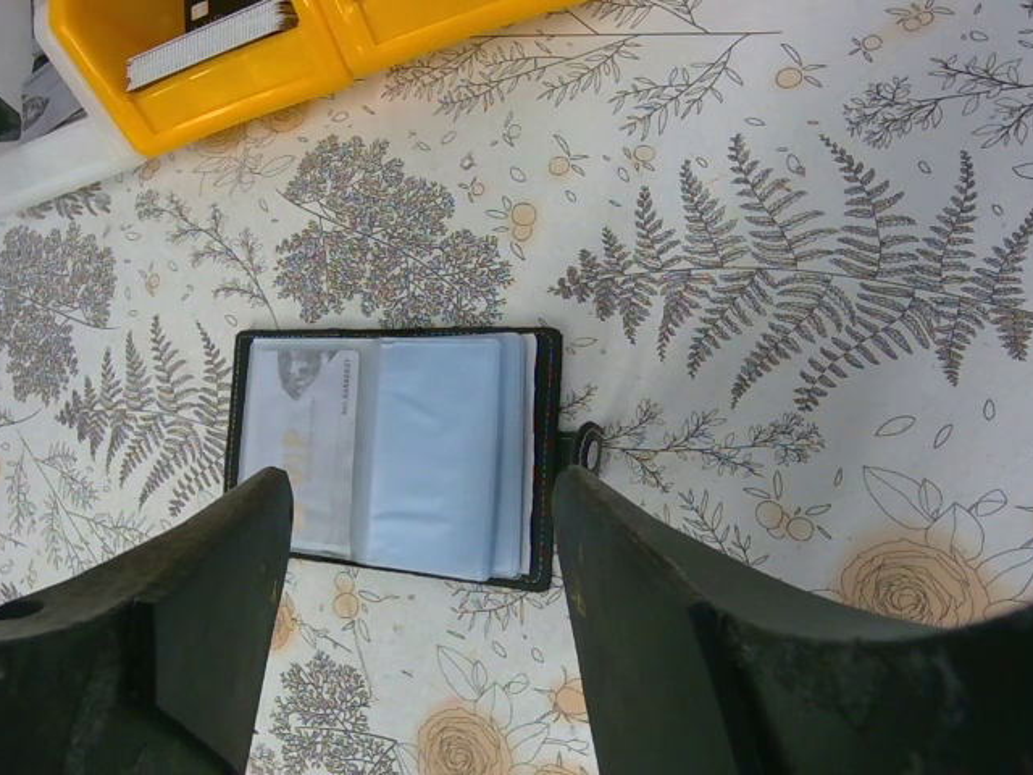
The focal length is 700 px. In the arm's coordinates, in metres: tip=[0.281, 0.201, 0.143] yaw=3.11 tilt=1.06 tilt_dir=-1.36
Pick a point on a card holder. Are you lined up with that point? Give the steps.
Card holder: at (544, 383)
Going straight down, the gripper lands at: (569, 484)
Offset right in the image ~ -0.007 m
Offset up in the image ~ 0.040 m
Image right, in the arm's axes = (cos(yaw), sin(yaw)) = (cos(3.11), sin(3.11)) = (-1.000, 0.032)
Image up, in the arm's axes = (-sin(yaw), cos(yaw)) = (-0.032, -1.000)
Move = offset right * image right + offset up * image up = -0.007 * (-1.000, 0.032) + 0.040 * (-0.032, -1.000) = (0.006, -0.040) m
Goal = tip + move = (0.281, 0.201) + (0.006, -0.040) = (0.287, 0.161) m
Length of the move = sqrt(0.006**2 + (-0.040)**2) = 0.040 m
Lined up (within 0.02 m)? 0.040 >= 0.02, so no
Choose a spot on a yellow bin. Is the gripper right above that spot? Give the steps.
Yellow bin: at (359, 36)
Going straight down, the gripper lands at: (569, 484)
Offset right in the image ~ -0.069 m
Offset up in the image ~ 0.182 m
Image right, in the arm's axes = (cos(yaw), sin(yaw)) = (cos(3.11), sin(3.11)) = (-1.000, 0.032)
Image up, in the arm's axes = (-sin(yaw), cos(yaw)) = (-0.032, -1.000)
Move = offset right * image right + offset up * image up = -0.069 * (-1.000, 0.032) + 0.182 * (-0.032, -1.000) = (0.063, -0.184) m
Goal = tip + move = (0.281, 0.201) + (0.063, -0.184) = (0.344, 0.017) m
Length of the move = sqrt(0.063**2 + (-0.184)**2) = 0.194 m
Lined up (within 0.02 m)? 0.194 >= 0.02, so no
